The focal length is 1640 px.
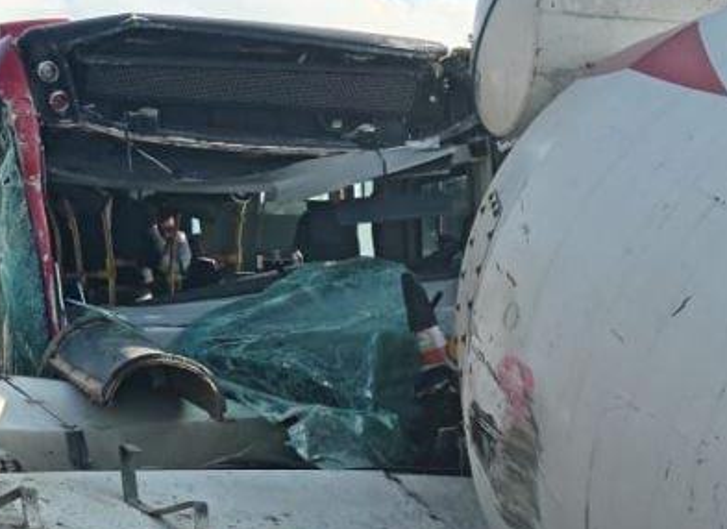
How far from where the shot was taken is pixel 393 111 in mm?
8916

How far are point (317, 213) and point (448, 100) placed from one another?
1119mm

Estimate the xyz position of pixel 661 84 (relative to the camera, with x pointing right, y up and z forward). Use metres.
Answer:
(0.86, 0.52, 4.83)

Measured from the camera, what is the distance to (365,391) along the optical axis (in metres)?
6.58

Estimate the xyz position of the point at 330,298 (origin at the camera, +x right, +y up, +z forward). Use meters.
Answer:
(-0.15, -0.15, 7.19)

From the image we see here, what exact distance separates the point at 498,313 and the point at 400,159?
3.45 meters

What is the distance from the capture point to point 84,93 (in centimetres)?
820

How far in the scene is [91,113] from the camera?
8.16 m

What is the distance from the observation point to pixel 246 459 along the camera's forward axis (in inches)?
250

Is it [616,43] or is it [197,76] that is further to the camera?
[197,76]

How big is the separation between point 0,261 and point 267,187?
137 centimetres

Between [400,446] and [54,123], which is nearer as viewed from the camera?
[400,446]

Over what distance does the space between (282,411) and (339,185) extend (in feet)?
7.04

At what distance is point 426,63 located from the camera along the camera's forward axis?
353 inches

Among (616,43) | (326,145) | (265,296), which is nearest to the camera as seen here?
(616,43)

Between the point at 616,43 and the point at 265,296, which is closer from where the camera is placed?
the point at 616,43

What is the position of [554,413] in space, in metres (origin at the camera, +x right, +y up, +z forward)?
(0.52, -0.41, 4.50)

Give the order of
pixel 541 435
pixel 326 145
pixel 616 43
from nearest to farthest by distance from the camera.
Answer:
1. pixel 541 435
2. pixel 616 43
3. pixel 326 145

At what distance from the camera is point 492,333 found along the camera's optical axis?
16.4 feet

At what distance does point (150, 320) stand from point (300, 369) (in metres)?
1.13

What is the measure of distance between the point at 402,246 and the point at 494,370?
3550mm

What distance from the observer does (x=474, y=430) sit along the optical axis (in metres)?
5.21

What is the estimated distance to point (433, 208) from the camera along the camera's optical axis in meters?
8.39
